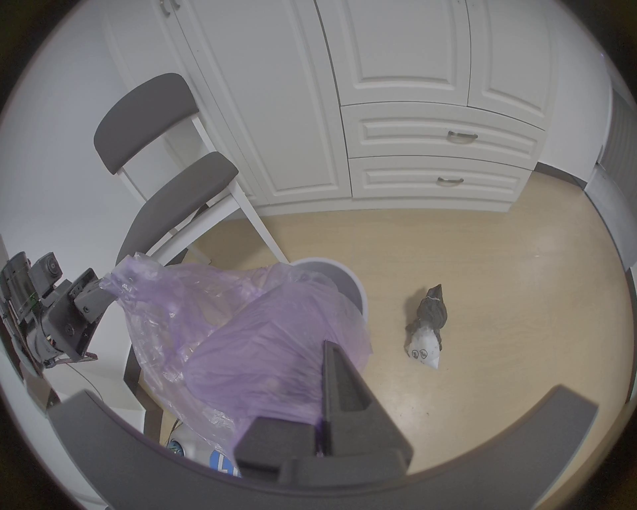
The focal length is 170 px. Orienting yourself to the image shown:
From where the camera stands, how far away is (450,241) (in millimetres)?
574

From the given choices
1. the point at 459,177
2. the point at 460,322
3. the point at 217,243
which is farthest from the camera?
the point at 217,243

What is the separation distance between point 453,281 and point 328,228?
0.529 m

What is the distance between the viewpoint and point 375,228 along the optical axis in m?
0.691

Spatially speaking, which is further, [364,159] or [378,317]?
[364,159]

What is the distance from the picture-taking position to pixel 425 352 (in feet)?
1.143

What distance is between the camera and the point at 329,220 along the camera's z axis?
77.7 centimetres

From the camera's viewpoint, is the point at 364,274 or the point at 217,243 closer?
the point at 364,274

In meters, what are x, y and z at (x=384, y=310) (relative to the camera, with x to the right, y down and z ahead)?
(0.205, 0.173, 0.505)

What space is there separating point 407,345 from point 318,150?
0.693 metres

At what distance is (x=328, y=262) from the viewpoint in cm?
36.5

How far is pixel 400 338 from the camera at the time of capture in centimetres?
44.6

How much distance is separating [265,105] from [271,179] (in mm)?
303

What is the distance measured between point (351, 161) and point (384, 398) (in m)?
0.754

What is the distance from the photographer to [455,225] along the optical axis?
1.990 feet

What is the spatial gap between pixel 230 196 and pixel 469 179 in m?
0.817

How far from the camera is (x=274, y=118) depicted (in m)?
0.464

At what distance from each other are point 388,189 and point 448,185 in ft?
0.807

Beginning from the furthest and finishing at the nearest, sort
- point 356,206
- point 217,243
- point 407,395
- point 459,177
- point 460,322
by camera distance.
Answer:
point 217,243 → point 356,206 → point 459,177 → point 460,322 → point 407,395

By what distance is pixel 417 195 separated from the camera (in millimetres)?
629

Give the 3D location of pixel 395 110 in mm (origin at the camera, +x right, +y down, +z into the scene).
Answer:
(227, -428, 388)

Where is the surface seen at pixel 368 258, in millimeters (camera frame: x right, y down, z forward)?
(184, 10, 623)
